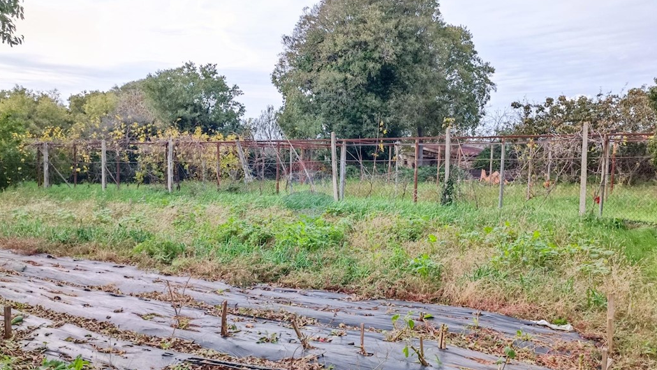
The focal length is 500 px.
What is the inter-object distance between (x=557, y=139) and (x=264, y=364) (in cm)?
899

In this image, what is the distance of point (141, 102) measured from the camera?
86.8 feet

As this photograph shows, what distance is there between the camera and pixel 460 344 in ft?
14.9

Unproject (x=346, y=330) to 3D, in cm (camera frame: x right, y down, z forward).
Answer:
(17, 142, 484)

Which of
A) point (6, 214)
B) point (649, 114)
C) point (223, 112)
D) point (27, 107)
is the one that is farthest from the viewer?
point (27, 107)

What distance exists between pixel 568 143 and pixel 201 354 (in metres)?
9.98

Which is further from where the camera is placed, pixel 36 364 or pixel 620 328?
pixel 620 328

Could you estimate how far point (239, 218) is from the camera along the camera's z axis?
953 cm

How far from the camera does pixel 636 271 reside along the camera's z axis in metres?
6.30

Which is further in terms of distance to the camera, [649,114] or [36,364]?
[649,114]

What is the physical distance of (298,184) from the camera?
14.7m

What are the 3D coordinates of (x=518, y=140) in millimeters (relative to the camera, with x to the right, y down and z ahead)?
(7107, -1672, 19040)

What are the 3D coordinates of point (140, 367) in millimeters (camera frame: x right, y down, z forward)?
(-1495, 1441, 3858)

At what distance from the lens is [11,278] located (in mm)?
6270

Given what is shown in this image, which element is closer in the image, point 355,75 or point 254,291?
point 254,291

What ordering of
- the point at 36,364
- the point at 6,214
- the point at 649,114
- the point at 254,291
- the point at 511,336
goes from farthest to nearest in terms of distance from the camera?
the point at 649,114
the point at 6,214
the point at 254,291
the point at 511,336
the point at 36,364

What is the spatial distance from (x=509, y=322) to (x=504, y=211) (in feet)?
14.1

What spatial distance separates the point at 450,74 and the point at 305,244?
73.6 ft

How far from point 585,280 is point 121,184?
15540 mm

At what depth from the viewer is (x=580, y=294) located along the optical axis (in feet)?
18.8

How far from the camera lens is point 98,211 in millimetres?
10604

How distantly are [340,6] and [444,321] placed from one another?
18844 millimetres

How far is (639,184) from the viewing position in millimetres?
15422
